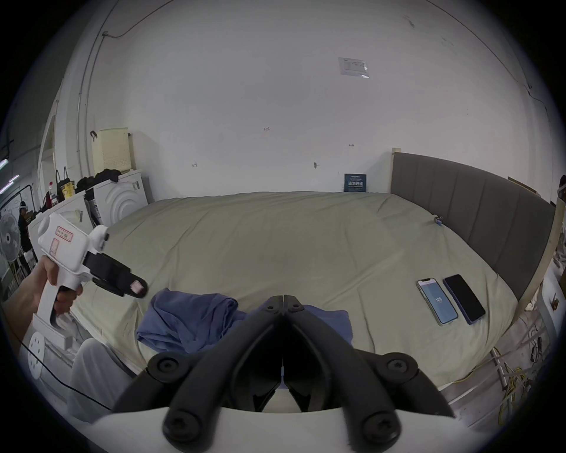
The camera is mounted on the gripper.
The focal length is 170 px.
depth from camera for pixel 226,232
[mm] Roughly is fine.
approx. 631 millimetres
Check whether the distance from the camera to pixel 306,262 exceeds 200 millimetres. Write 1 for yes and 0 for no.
1
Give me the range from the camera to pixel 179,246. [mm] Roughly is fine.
approx. 546 millimetres
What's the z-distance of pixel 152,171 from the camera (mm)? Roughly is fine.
approx. 1275 millimetres
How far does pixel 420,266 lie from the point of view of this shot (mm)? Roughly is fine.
approx. 374 millimetres
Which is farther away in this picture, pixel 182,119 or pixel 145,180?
pixel 145,180
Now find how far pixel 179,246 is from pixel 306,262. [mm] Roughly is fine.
approx. 460 millimetres
